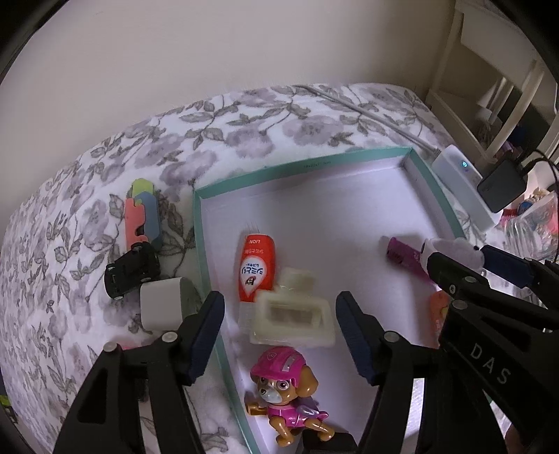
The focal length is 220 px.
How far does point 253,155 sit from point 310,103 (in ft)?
0.431

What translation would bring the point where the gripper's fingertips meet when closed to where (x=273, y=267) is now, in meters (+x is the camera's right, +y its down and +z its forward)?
(-0.004, -0.014, 0.028)

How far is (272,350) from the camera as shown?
0.125 m

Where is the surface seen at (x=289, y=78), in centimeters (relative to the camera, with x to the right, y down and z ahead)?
(1.9, -27.7, 29.2)

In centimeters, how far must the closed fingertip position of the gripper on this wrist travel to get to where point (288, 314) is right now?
1.7

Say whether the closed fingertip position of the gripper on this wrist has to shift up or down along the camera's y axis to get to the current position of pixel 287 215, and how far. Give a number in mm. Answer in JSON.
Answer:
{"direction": "up", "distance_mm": 57}

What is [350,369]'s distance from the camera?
14.0 cm

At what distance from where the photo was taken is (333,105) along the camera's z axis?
261mm

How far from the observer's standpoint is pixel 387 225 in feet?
0.604

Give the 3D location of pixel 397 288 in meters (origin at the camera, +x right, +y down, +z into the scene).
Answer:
(0.102, 0.042, 0.162)

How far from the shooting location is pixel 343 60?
10.53 inches

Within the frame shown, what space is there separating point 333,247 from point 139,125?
366 millimetres

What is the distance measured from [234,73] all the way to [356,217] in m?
0.301

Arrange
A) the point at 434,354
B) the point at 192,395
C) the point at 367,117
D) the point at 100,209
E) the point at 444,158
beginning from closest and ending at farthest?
the point at 434,354, the point at 192,395, the point at 444,158, the point at 100,209, the point at 367,117

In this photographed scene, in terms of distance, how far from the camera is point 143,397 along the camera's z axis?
0.129 meters

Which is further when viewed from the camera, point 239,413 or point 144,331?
point 144,331

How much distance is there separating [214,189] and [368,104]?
0.891 ft

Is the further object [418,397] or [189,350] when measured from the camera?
[418,397]

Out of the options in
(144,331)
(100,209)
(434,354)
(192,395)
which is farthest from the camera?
(100,209)

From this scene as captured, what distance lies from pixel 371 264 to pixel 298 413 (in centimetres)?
13.1

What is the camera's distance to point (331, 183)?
0.666 ft

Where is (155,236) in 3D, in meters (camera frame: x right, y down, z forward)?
(-0.117, -0.004, 0.181)

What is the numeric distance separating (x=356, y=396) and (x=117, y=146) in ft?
1.512

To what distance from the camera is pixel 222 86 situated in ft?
0.933

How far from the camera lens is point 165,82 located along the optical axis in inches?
9.77

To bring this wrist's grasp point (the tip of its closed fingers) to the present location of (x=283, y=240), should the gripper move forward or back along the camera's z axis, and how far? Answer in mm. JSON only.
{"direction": "forward", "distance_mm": 53}
